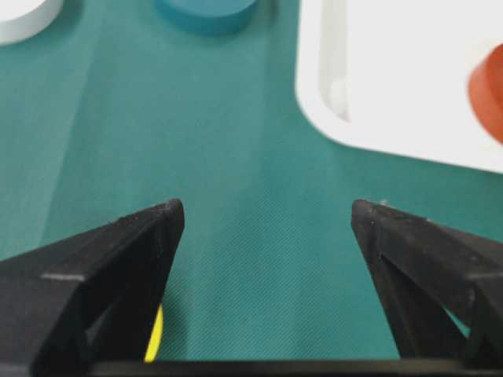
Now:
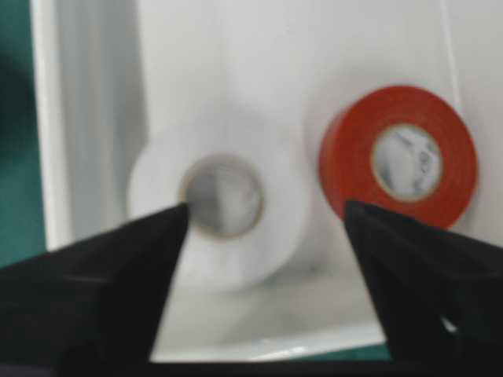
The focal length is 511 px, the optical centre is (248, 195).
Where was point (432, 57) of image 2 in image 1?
out of view
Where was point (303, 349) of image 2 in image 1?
[471, 158]
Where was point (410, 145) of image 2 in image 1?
out of view
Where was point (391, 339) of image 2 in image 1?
on the gripper
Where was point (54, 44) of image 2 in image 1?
out of view
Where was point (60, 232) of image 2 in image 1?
[313, 39]
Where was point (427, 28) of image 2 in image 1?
out of view
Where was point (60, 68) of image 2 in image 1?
out of view
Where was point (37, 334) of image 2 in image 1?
on the gripper
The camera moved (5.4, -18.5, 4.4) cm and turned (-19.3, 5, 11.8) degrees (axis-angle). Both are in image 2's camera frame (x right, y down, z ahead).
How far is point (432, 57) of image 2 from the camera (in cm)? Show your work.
Match in image 1: out of view, so can't triangulate
Depth by eye ≈ 27.0 cm
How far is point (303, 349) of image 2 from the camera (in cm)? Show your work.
Match in image 1: (471, 158)
Lens distortion: small
Corrected for the turn = (471, 158) rotated by (19.3, -5, -11.8) degrees = (408, -66)
Disparity in y = -66 - 349 = -415 px
Pixels from centre = -66 - 195 = -261 px
Depth = (focal length * move down - pixels from centre * move ahead) / disparity = (511 * (-18.5) - (-261) * 4.4) / (-415) = (-9453.5 - (-1148.4)) / (-415) = -8305.1 / (-415) = 20.0 cm
